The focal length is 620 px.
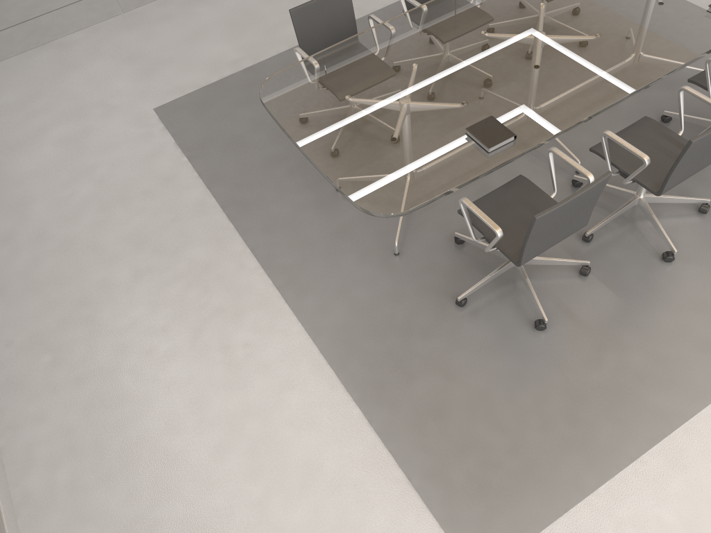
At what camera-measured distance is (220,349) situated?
127 inches

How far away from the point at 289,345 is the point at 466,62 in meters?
1.78

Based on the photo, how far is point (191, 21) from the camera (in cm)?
532

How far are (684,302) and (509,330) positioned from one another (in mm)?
886

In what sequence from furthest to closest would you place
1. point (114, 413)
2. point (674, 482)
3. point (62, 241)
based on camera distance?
point (62, 241) → point (114, 413) → point (674, 482)

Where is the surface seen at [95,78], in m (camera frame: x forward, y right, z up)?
(4.94, -2.09, 1.51)

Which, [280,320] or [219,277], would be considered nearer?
[280,320]

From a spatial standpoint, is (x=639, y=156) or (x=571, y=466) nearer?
(x=571, y=466)

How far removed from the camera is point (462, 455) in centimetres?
273

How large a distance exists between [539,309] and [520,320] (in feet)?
0.38

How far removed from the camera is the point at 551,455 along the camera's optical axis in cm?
268

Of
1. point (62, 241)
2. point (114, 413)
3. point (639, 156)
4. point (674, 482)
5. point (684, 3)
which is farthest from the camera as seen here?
point (62, 241)

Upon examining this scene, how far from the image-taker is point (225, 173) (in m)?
4.05

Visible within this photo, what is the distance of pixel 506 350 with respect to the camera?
303cm

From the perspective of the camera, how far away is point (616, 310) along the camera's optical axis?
3094 millimetres

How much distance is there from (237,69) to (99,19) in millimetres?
1646

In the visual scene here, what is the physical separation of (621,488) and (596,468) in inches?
4.7

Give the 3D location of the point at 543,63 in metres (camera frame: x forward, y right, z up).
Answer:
(3.23, 0.98, 1.06)

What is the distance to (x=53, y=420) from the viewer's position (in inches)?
121

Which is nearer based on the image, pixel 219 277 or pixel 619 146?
pixel 619 146

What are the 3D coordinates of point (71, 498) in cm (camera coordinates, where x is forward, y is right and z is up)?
(281, -130, -106)

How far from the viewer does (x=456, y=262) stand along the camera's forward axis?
3391 millimetres

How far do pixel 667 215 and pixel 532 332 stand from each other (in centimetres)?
111
